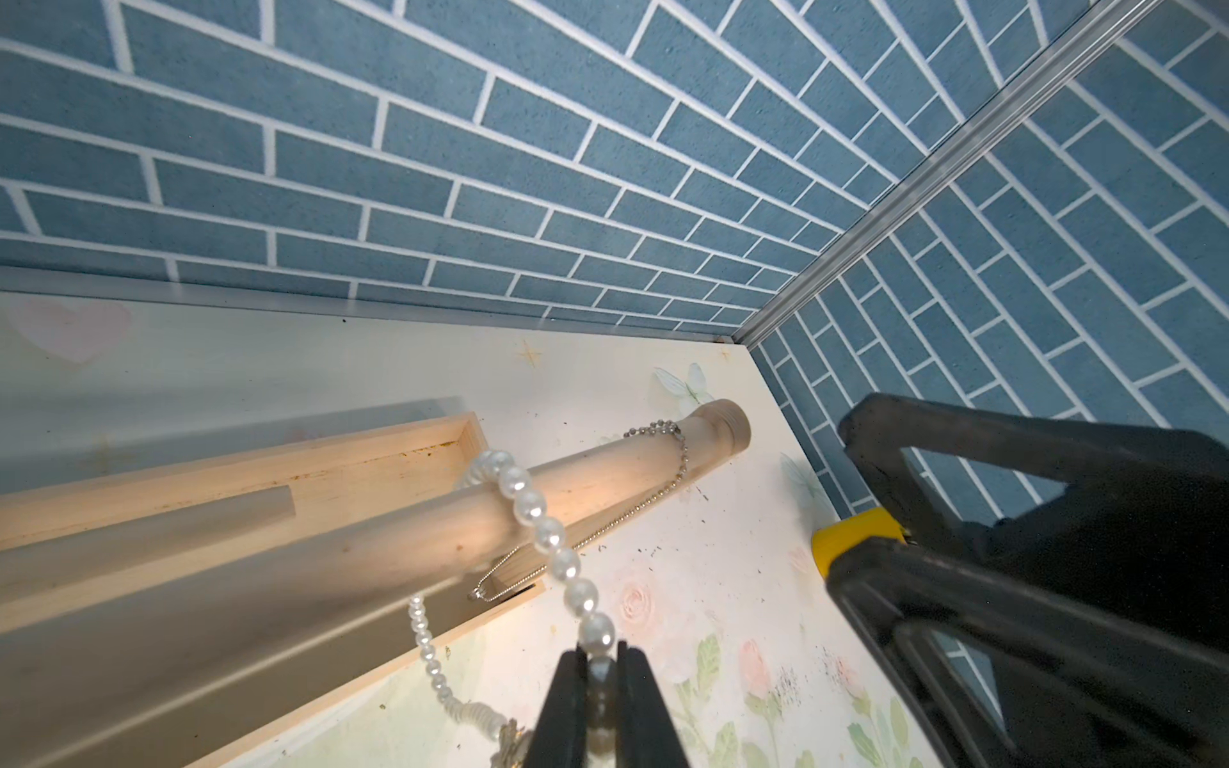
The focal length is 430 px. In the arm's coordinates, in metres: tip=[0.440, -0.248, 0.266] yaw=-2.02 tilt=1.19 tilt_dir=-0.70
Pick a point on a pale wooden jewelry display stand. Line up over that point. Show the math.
Pale wooden jewelry display stand: pixel (207, 587)
Going straight down, the gripper lands at: (381, 725)
Error right in the picture ≈ -0.074 m
Error up in the picture ≈ 0.006 m
Picture right, in the arm's axes = (cos(yaw), sin(yaw)) = (cos(-2.02), sin(-2.02)) = (-0.434, -0.901)
Picture up, in the arm's axes = (-sin(yaw), cos(yaw)) = (0.901, -0.434)
Move = error right · picture right + error up · picture up = -0.074 · (-0.434, -0.901) + 0.006 · (0.901, -0.434) = (0.038, 0.064) m
Target = tip + move = (0.440, -0.248) + (0.038, 0.064) = (0.478, -0.184) m
Length of the move = √(0.038² + 0.064²) = 0.074 m
Already lined up (within 0.02 m)? 0.074 ≥ 0.02, so no
